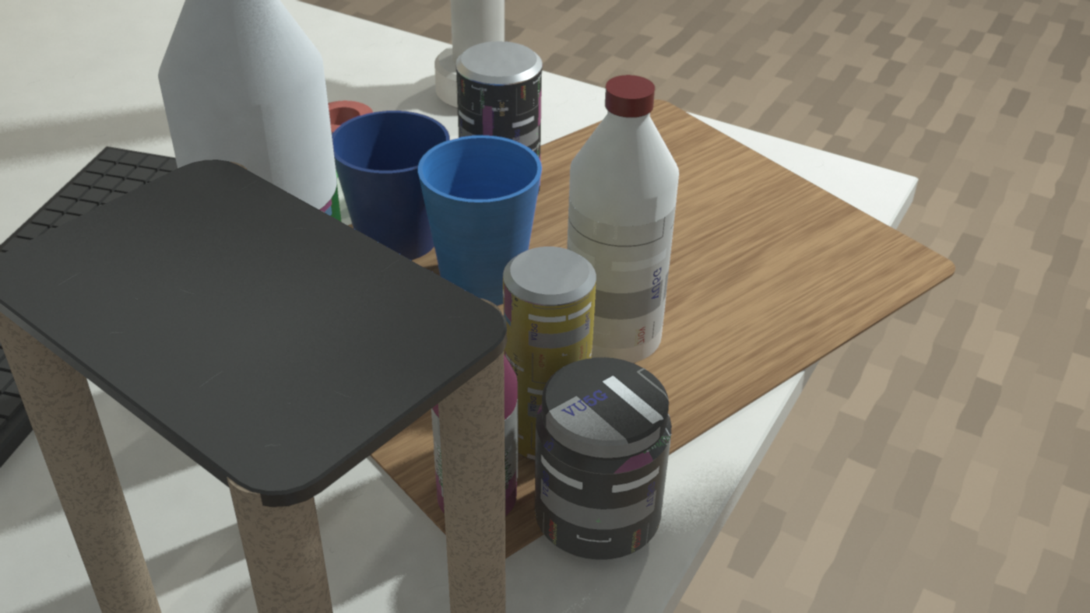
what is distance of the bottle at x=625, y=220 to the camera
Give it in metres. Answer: 0.715
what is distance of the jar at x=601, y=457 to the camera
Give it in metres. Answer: 0.605
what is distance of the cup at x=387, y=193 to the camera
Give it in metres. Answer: 0.825
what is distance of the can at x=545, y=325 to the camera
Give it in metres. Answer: 0.644
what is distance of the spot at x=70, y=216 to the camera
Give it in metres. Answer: 0.893
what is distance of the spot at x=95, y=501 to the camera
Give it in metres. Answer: 0.537
